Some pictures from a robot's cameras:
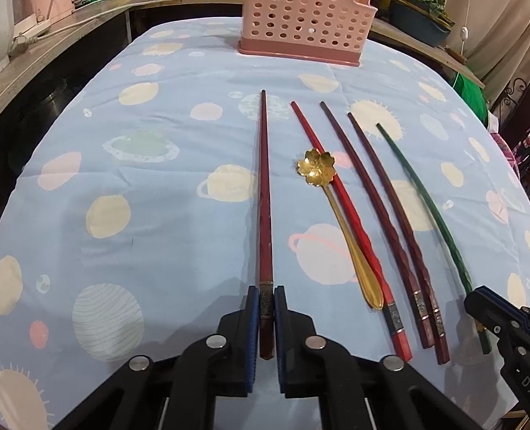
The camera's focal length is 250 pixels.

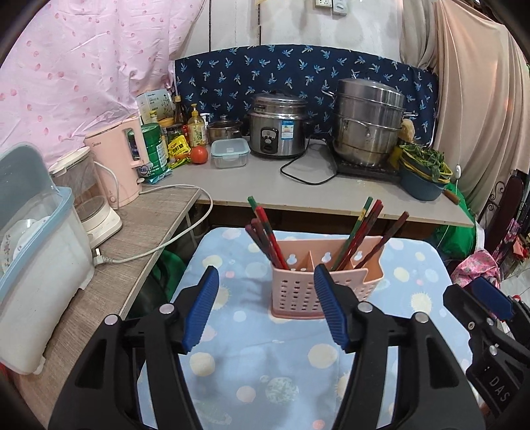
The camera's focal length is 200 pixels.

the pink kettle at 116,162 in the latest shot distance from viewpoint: 44 centimeters
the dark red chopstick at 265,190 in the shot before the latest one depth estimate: 16 centimeters
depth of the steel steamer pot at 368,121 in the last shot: 57 centimeters
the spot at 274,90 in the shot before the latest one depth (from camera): 24 centimeters
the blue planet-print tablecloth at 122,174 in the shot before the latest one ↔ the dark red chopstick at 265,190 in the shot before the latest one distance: 11 centimeters
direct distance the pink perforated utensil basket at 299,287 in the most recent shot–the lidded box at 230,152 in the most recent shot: 57 centimeters
